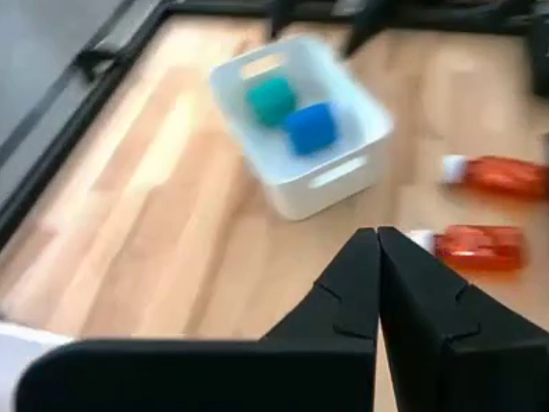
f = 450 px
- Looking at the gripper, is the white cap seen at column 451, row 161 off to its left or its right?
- Right.
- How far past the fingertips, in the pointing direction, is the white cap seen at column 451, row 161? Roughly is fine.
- Around 397 mm.
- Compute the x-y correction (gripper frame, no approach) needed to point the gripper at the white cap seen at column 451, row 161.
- Right 122 mm, down 119 mm.
